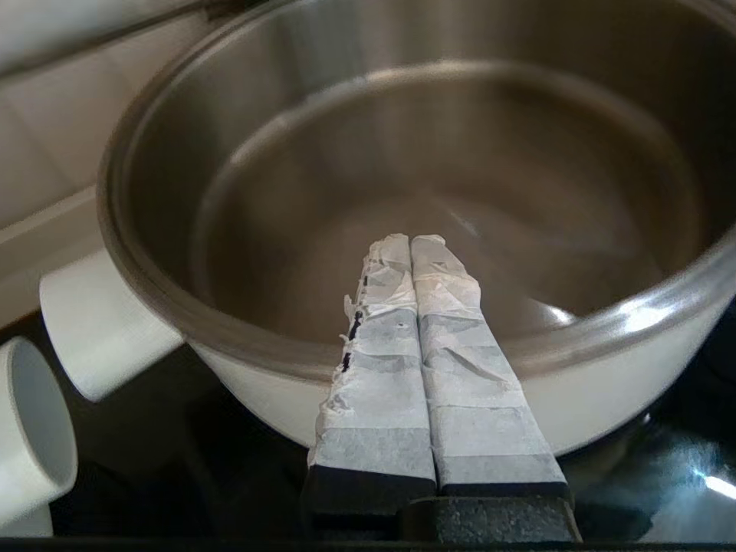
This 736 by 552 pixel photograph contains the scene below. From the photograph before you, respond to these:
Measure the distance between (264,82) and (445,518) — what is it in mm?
336

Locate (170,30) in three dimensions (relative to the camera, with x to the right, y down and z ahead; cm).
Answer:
(-14.9, -18.6, 37.8)

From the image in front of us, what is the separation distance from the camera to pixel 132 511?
247 millimetres

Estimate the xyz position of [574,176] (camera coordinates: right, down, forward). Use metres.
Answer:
(0.132, -0.063, 0.320)

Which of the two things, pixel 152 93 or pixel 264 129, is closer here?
pixel 152 93

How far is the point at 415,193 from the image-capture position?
350 millimetres

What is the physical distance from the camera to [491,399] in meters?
0.08

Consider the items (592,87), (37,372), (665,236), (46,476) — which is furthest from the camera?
(592,87)

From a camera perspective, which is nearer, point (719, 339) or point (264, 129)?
point (719, 339)

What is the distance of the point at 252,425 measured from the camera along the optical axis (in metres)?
0.27

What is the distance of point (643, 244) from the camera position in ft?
0.91

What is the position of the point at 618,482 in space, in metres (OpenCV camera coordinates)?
(0.113, 0.093, 0.222)

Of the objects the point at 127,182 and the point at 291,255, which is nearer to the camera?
the point at 127,182

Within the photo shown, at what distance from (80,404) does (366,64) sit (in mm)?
296

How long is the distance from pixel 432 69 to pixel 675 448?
0.29 meters

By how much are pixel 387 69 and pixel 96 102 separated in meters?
0.22

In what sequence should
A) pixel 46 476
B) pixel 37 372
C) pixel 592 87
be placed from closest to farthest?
pixel 46 476 → pixel 37 372 → pixel 592 87

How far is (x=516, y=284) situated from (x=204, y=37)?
24.7 cm

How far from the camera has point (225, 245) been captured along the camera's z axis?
1.048 ft

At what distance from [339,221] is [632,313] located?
8.79 inches

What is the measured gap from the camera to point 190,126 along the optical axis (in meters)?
0.31

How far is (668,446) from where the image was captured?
228mm

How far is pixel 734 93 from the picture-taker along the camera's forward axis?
237mm
